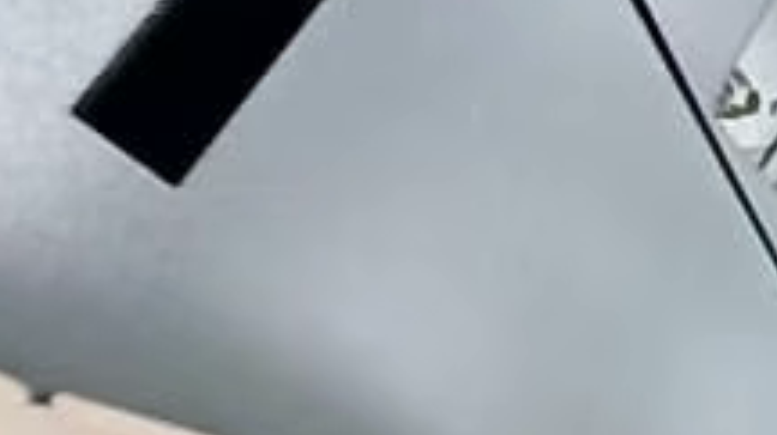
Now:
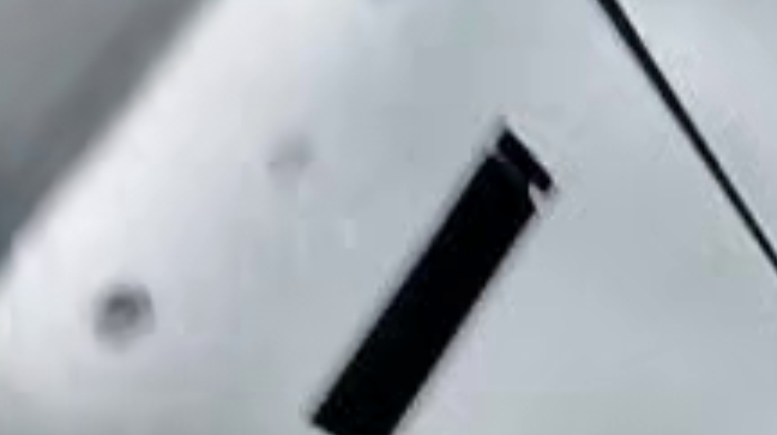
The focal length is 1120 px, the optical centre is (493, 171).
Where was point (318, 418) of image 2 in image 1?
[84, 111]
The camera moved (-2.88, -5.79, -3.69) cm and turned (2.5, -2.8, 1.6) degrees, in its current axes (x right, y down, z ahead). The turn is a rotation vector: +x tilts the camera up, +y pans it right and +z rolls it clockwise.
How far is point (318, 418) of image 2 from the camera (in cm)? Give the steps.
In image 1: (84, 111)
Lens distortion: small
Corrected for the turn = (84, 111) rotated by (-2.5, 2.8, -1.6) degrees = (145, 171)
Shift in y = 171 - 418 = -247 px
Pixels from centre = 171 - 171 = 0 px
Depth = (focal length * move down - pixels from centre * move ahead) / shift = (1120 * (-5.79) - 0 * (-3.69)) / (-247) = (-6484.8 - 0) / (-247) = -6484.8 / (-247) = 26.3 cm
